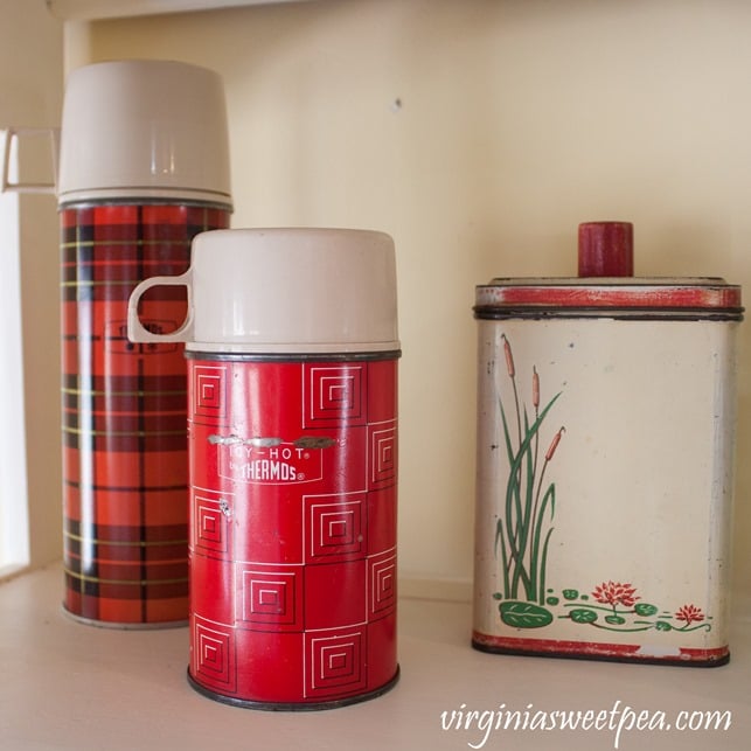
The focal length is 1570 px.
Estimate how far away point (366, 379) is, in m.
0.640
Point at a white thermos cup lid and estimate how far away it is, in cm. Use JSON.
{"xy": [283, 293], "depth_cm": 62.4}
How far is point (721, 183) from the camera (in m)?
0.762
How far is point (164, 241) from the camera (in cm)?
72.6
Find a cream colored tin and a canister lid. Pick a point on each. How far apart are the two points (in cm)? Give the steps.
Cream colored tin: pixel (606, 467), depth: about 68.4 cm
Canister lid: pixel (607, 287), depth: about 67.6 cm
Difference in the image plane: about 7.8 cm
Depth difference = 68.4 - 67.6 = 0.8 cm
Straight-line distance = sqrt(difference in the image plane^2 + depth difference^2) = sqrt(7.8^2 + 0.8^2) = 7.8 cm
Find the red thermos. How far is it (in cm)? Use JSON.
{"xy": [290, 464], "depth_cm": 63.0}
